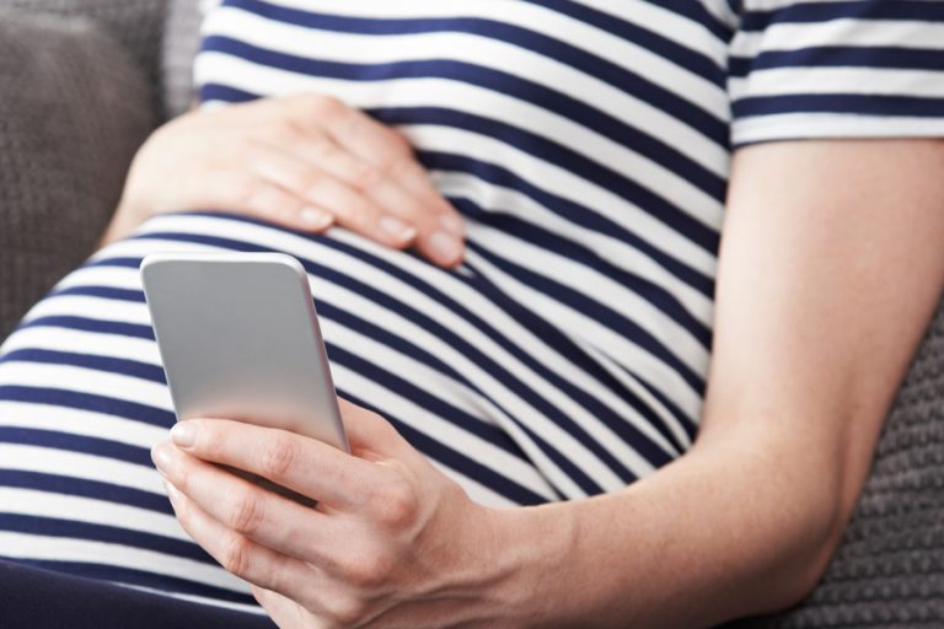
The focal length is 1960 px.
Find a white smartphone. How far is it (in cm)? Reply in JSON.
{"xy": [243, 342], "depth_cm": 80.8}
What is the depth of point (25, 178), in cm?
117.9
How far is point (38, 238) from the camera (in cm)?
118.5
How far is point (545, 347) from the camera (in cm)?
103.0
